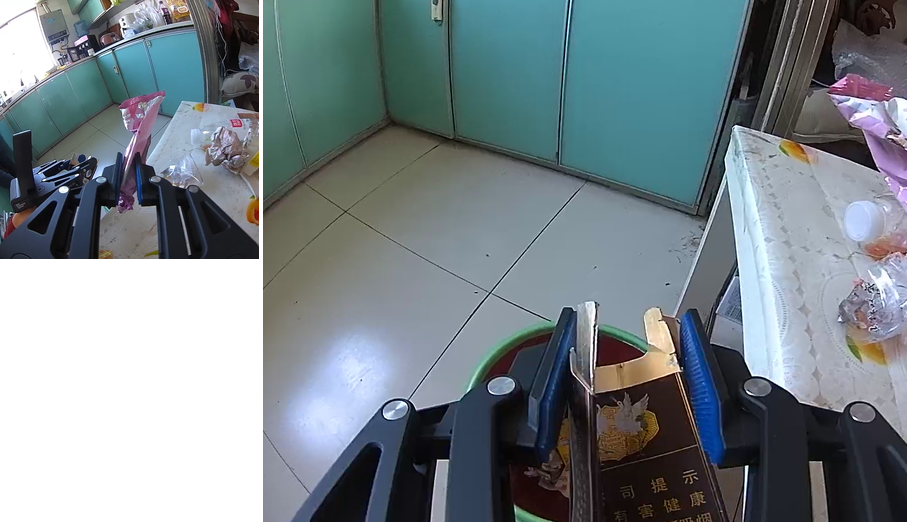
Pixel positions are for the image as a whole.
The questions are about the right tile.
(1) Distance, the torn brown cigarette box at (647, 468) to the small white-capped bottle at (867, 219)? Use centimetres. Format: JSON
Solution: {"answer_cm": 23.5}
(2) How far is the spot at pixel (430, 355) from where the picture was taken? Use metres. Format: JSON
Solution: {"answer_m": 0.629}
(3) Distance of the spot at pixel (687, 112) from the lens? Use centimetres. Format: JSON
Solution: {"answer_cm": 75.6}
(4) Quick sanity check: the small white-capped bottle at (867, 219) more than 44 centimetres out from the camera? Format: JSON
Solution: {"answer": false}
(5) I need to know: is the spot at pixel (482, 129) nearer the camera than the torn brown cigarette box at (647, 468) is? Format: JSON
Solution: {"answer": false}
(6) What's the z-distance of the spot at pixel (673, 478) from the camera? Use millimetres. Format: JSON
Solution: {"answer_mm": 81}
